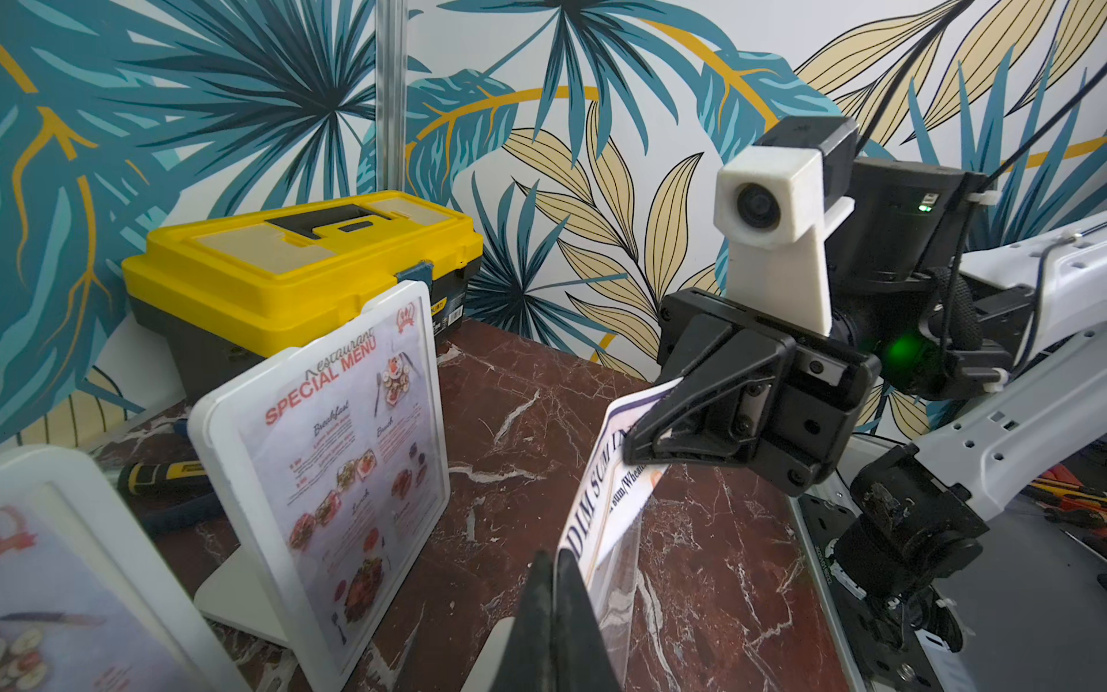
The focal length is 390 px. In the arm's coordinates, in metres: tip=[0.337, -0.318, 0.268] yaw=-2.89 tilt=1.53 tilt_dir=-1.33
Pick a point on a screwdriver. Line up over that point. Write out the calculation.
Screwdriver: pixel (162, 480)
Where the gripper would land: below the image
Gap right in the image ≈ -0.283 m
Gap up in the image ≈ 0.171 m
Image right, in the arm's axes = (cos(yaw), sin(yaw)) = (cos(-2.89), sin(-2.89)) = (-0.969, -0.249)
Image up, in the arm's axes = (-sin(yaw), cos(yaw)) = (0.249, -0.969)
Move = gap right × image right + gap up × image up = -0.283 × (-0.969, -0.249) + 0.171 × (0.249, -0.969) = (0.317, -0.095) m
New position = tip + move = (0.337, -0.318) + (0.317, -0.095) = (0.654, -0.413) m
Length of the move = √(0.317² + (-0.095)²) = 0.331 m
Already lined up (within 0.02 m)? 0.331 ≥ 0.02, so no
